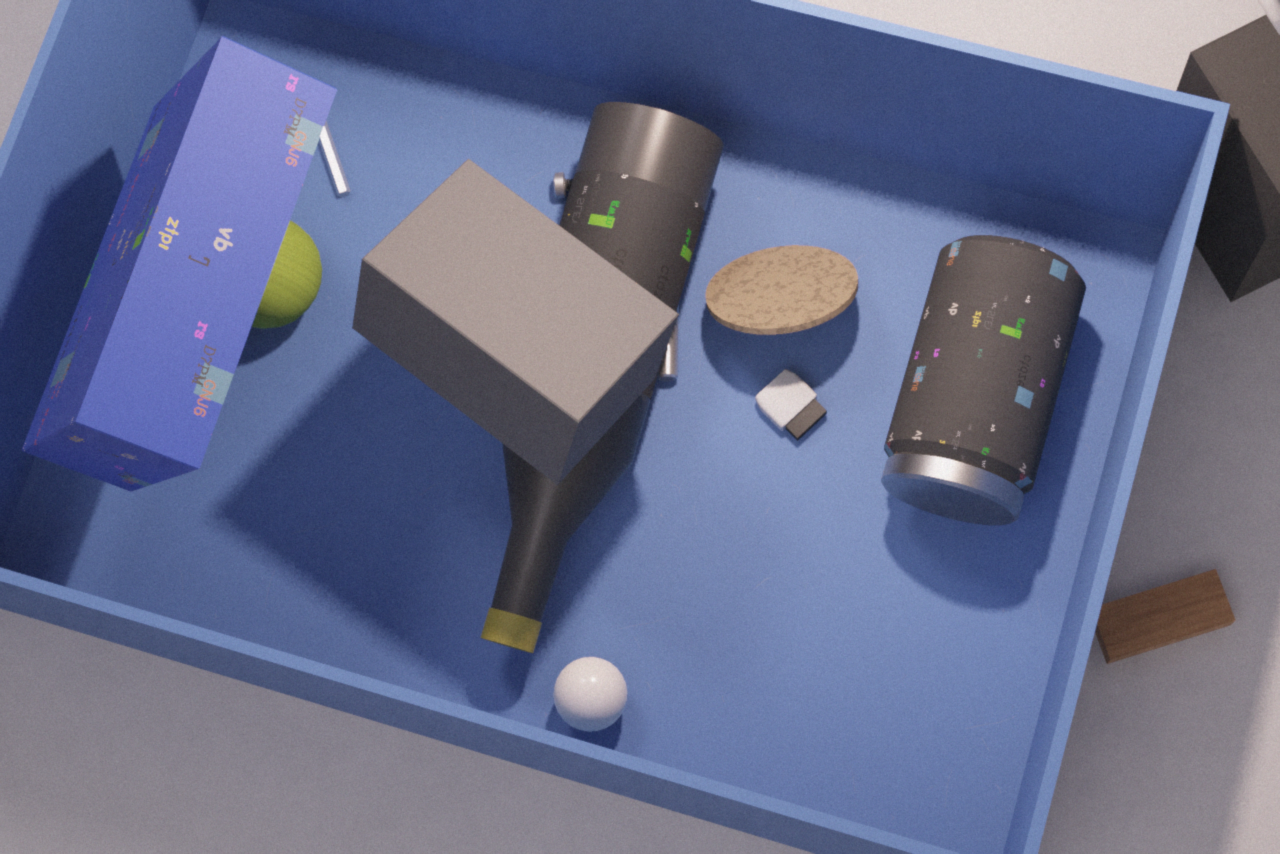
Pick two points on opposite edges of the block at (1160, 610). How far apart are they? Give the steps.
Actual size ≈ 3.1 cm
Opposite edges: (1153, 588), (1170, 643)
Size in the image = √((1170 − 1153)² + (643 − 588)²) = 58 px
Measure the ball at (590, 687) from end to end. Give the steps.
Actual size ≈ 3.9 cm
Opposite edges: (590, 657), (590, 730)
Size in the image = 730 − 657 = 73 px
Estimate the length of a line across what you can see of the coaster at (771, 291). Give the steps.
Actual size ≈ 8.5 cm
Opposite edges: (706, 302), (857, 277)
Size in the image = √((857 − 706)² + (302 − 277)²) = 153 px
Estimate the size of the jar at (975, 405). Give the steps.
Actual size ≈ 15.4 cm
Opposite edges: (944, 516), (1023, 241)
Size in the image = √((1023 − 944)² + (516 − 241)²) = 286 px
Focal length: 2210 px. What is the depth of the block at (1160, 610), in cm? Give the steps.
Distance = focal length × actual size / size in the image = 2210 × 3.1 / 58 = 118.1 cm
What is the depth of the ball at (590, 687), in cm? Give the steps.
Distance = focal length × actual size / size in the image = 2210 × 3.9 / 73 = 118.1 cm
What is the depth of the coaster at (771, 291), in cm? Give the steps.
Distance = focal length × actual size / size in the image = 2210 × 8.5 / 153 = 122.8 cm
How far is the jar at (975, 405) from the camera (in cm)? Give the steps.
Distance = focal length × actual size / size in the image = 2210 × 15.4 / 286 = 119.0 cm
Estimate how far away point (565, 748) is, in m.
1.042
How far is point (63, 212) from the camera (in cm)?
122.9
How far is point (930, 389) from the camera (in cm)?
117.0
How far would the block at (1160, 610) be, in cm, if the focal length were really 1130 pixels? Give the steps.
Distance = focal length × actual size / size in the image = 1130 × 3.1 / 58 = 60.4 cm
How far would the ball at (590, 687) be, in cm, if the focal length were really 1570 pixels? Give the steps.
Distance = focal length × actual size / size in the image = 1570 × 3.9 / 73 = 83.9 cm
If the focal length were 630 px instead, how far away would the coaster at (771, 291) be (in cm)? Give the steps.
Distance = focal length × actual size / size in the image = 630 × 8.5 / 153 = 35.0 cm
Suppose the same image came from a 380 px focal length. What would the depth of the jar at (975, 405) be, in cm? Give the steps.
Distance = focal length × actual size / size in the image = 380 × 15.4 / 286 = 20.5 cm
